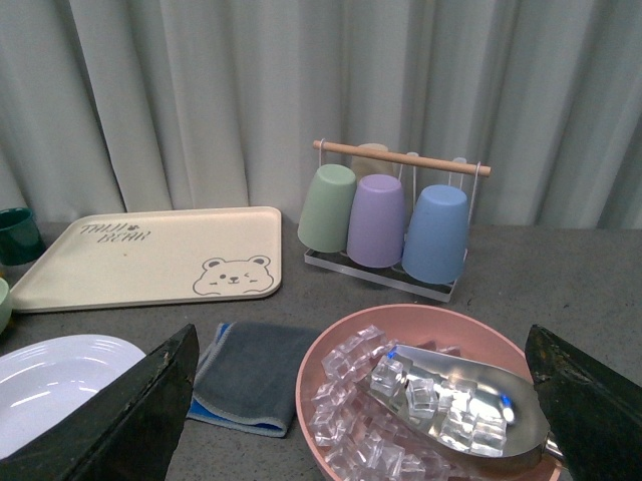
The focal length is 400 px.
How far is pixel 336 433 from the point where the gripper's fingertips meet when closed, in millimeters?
256

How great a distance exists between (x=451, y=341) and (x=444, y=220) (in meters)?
0.146

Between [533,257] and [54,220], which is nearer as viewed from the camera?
[533,257]

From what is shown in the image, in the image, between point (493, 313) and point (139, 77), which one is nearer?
point (493, 313)

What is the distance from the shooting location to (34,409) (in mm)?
405

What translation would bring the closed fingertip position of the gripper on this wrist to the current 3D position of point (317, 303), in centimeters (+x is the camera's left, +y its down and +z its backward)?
(1.3, 5.8, -45.8)

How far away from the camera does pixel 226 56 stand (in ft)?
2.030

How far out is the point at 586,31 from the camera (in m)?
0.582

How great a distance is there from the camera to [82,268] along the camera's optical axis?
2.052 ft

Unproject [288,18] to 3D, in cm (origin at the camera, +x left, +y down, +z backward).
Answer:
(4.8, -33.0, -57.7)

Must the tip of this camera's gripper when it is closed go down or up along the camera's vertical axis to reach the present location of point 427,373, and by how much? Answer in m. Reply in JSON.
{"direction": "down", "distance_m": 0.087}

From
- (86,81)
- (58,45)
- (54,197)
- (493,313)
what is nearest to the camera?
(493,313)

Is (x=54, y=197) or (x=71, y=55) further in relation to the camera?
(x=54, y=197)

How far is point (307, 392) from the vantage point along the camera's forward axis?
1.085 feet

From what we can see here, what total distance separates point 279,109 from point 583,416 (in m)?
0.645

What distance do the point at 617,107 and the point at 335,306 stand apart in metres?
0.553

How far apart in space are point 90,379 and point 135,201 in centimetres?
39.9

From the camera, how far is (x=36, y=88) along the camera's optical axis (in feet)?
2.035

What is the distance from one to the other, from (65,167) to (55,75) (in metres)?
0.160

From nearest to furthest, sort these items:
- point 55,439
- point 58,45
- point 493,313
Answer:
1. point 55,439
2. point 493,313
3. point 58,45

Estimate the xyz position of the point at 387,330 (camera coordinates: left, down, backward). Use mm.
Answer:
(-65, 83, -393)

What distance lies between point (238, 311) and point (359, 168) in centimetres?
27.7

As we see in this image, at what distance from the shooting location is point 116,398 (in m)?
0.072

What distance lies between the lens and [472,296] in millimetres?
571

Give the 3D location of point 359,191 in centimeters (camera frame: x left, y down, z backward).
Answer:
(-4.9, -6.9, -51.2)

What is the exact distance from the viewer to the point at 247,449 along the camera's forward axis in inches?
14.67

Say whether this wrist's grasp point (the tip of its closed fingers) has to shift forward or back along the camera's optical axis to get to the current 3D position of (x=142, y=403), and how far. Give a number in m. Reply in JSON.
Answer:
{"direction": "back", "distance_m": 0.027}
